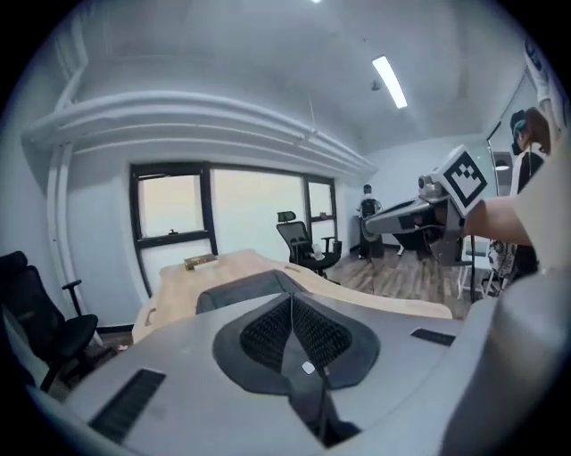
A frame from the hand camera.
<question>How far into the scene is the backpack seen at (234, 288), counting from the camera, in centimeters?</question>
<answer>35.9</answer>
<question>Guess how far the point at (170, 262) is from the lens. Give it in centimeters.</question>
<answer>123.4</answer>
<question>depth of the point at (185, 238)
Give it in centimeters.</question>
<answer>132.9</answer>
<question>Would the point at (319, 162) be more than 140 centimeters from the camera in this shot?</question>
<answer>Yes</answer>
